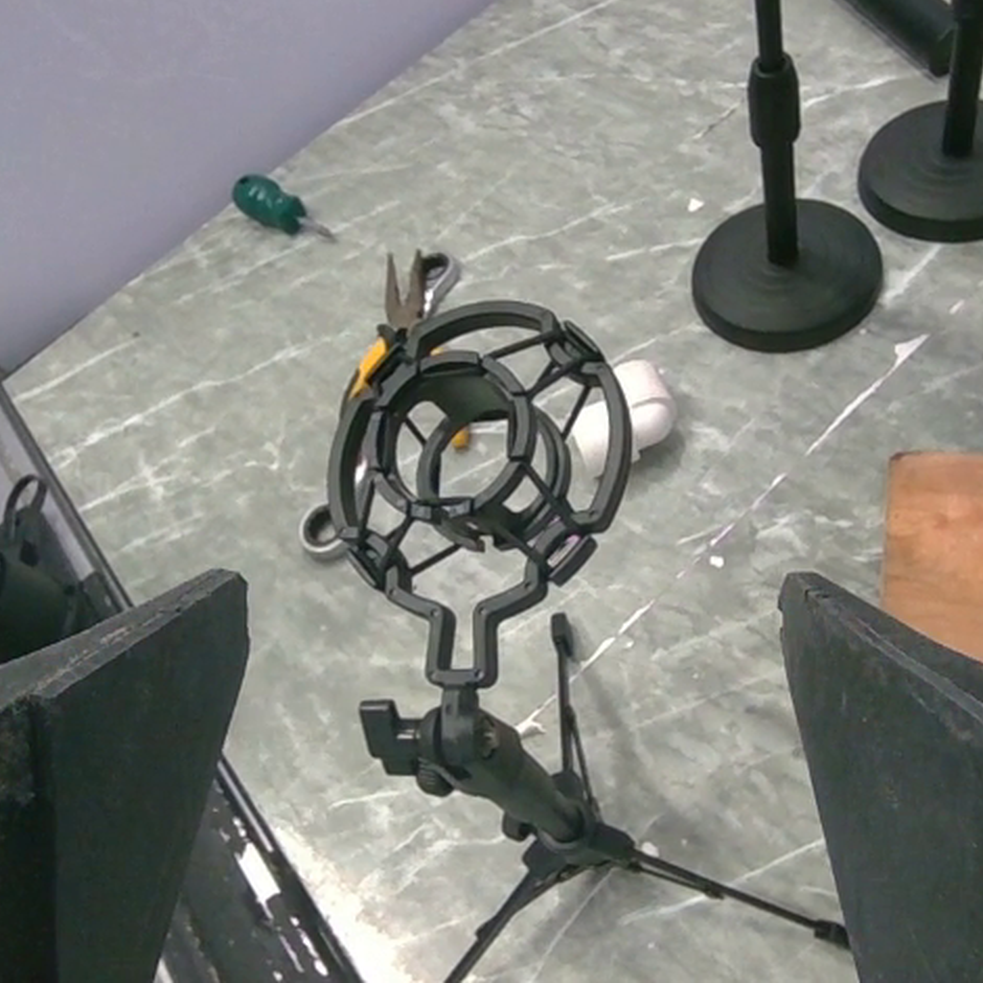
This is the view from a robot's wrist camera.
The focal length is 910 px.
Q1. Please say distance from gripper finger tip until the white fitting at 653,396. In inches, please. Leave out the unit.
A1. 13.7

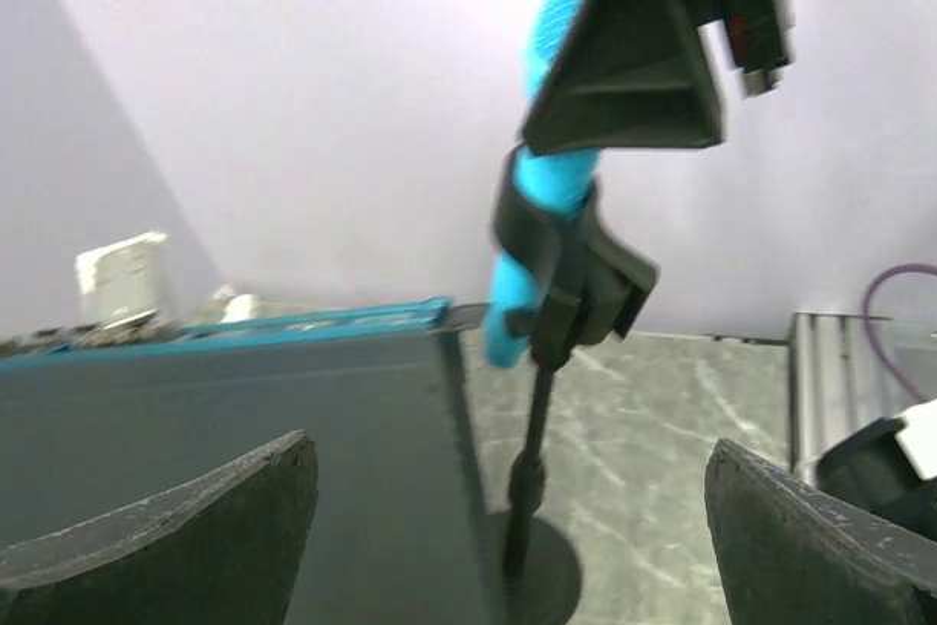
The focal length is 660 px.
Q2. Please say distance from gripper finger tip until the blue handle at 555,176. In inches, please. Leave out the unit.
A2. 6.4

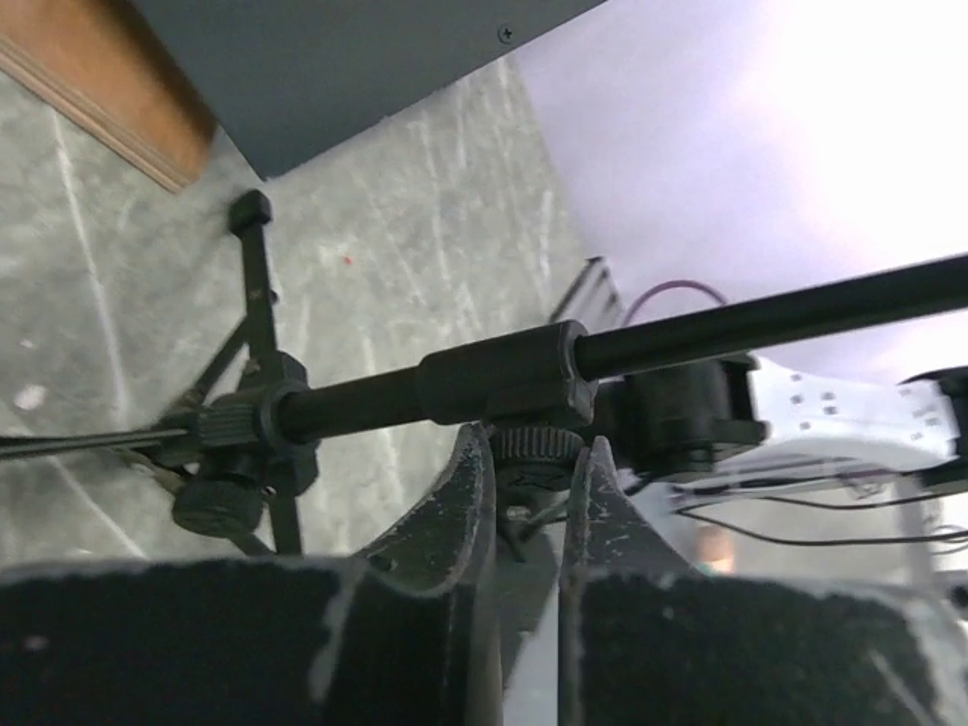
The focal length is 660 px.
Q3. Please say distance from gripper finger tip until the wooden board at 74,46. In inches, please. Leave out the unit.
A3. 7.8

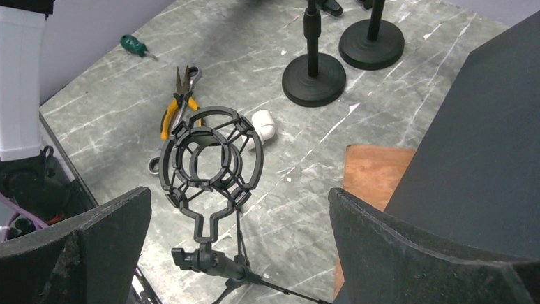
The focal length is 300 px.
Q4. Please say distance from gripper finger tip until the white fitting at 263,123. In inches, please. Leave out the unit.
A4. 13.3

